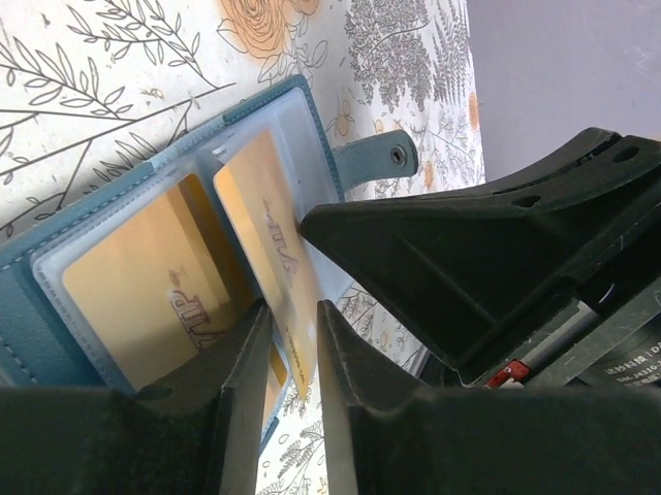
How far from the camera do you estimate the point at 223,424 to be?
6.1cm

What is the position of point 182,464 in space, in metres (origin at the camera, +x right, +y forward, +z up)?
(-0.017, 0.050, -0.025)

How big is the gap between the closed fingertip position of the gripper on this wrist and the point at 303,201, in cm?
5.2

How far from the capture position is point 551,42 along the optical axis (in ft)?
1.588

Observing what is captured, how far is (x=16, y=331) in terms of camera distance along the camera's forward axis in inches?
3.24

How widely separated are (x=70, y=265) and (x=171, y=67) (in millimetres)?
75

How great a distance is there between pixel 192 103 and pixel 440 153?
274mm

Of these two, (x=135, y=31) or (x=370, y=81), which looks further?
(x=370, y=81)

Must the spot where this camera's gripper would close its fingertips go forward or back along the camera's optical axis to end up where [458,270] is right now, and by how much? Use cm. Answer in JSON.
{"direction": "forward", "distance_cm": 1.8}

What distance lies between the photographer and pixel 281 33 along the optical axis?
18.5 cm

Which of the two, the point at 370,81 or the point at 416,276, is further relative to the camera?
the point at 370,81

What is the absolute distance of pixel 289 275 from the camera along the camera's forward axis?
0.537 ft

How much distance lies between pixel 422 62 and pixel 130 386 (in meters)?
0.318

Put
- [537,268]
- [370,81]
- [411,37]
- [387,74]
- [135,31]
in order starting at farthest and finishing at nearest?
[411,37]
[387,74]
[370,81]
[537,268]
[135,31]

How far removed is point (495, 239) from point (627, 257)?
0.044m

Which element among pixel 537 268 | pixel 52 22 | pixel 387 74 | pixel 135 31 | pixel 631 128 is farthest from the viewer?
pixel 631 128

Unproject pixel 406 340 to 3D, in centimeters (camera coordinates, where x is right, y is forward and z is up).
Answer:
(5.1, 30.5, -6.4)

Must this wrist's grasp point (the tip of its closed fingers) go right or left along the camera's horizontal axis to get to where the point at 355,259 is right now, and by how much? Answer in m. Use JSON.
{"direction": "right", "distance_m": 0.022}

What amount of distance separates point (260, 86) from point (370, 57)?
0.112 meters

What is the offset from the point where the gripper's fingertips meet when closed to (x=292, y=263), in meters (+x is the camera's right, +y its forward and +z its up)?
(-0.002, 0.019, 0.014)

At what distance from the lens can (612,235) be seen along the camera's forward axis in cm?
14.9

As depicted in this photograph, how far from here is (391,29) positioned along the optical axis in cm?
29.0

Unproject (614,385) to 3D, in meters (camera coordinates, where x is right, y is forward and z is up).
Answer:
(0.107, 0.174, -0.052)

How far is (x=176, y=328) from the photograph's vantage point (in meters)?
0.118

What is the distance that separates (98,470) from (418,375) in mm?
314

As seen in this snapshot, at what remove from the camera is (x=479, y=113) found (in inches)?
21.51

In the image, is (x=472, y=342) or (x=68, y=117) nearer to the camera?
(x=68, y=117)
